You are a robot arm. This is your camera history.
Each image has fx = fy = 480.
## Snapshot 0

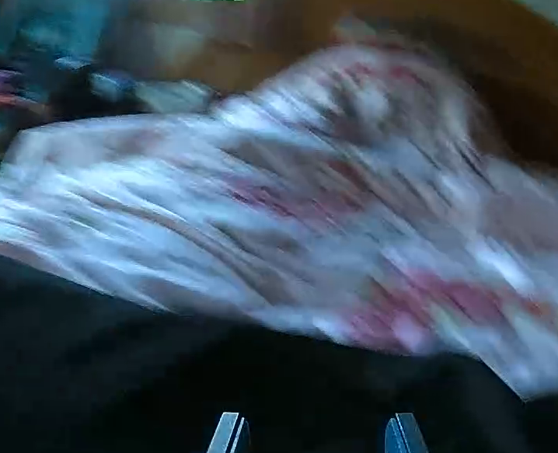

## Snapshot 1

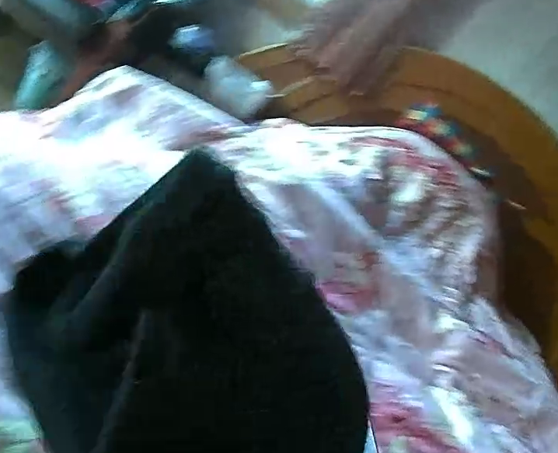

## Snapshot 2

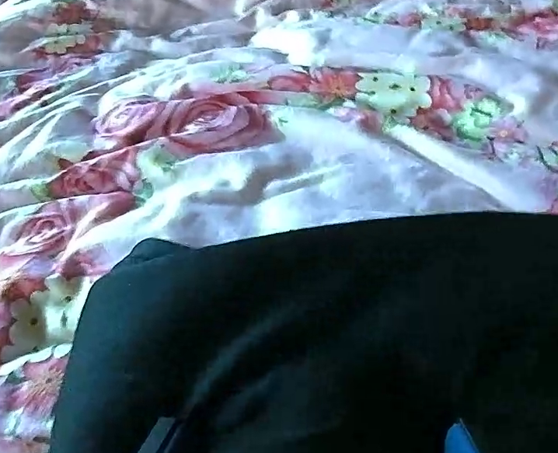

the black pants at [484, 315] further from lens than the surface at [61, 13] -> no
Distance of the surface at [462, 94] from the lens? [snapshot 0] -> about 147.7 cm
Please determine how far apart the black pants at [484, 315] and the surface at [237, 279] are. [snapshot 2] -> about 7.5 cm
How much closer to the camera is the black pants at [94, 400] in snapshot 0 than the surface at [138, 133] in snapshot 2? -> 10.9 cm
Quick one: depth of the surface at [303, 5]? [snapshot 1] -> about 188.9 cm
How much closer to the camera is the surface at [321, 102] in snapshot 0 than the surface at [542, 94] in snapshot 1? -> 41.3 cm
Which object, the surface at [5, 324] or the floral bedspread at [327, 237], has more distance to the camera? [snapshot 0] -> the floral bedspread at [327, 237]
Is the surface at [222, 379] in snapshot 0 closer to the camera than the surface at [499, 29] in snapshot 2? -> yes
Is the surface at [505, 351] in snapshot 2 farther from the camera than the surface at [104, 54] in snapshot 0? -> no
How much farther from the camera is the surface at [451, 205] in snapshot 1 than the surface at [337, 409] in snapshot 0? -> 122.1 cm
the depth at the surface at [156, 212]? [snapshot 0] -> about 45.5 cm
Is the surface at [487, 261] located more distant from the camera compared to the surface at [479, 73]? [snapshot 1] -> no
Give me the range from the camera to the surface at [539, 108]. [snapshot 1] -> about 172.8 cm
